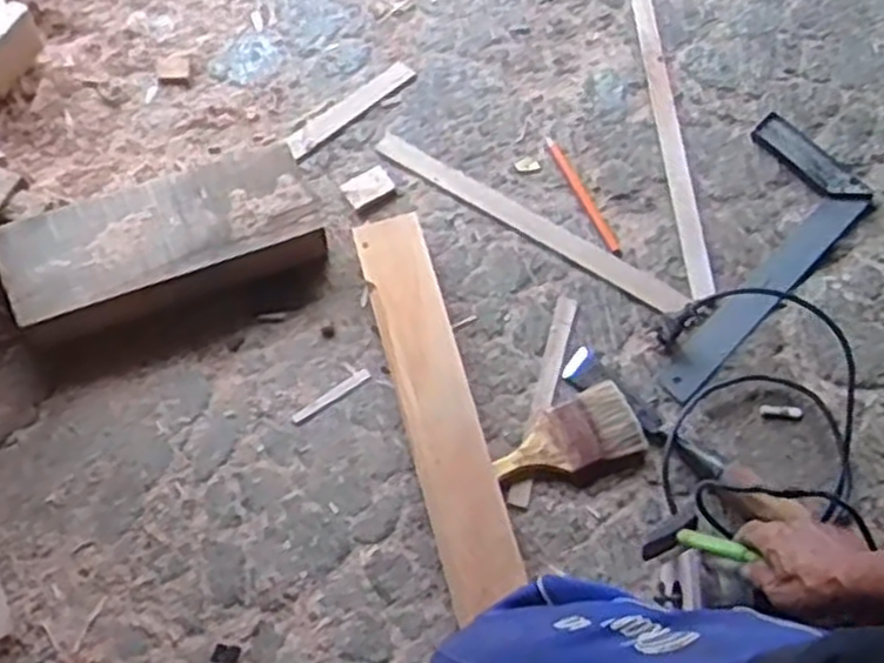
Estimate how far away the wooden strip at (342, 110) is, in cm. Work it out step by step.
Opposite edges: (290, 152), (408, 66)
True span ≈ 17.3 cm
Span in pixels = √((408 - 290)² + (152 - 66)²) = 146 px
Focal length ≈ 910 px
Depth = focal length × true span / span in pixels = 910 × 17.3 / 146 = 107.8 cm
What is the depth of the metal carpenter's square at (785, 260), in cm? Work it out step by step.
Opposite edges: (851, 172), (659, 384)
True span ≈ 32.1 cm
Span in pixels = √((851 - 659)² + (384 - 172)²) = 286 px
Depth = focal length × true span / span in pixels = 910 × 32.1 / 286 = 102.1 cm
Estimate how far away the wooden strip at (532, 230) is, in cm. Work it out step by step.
Opposite edges: (380, 140), (682, 308)
True span ≈ 39.0 cm
Span in pixels = √((682 - 380)² + (308 - 140)²) = 346 px
Depth = focal length × true span / span in pixels = 910 × 39.0 / 346 = 102.6 cm
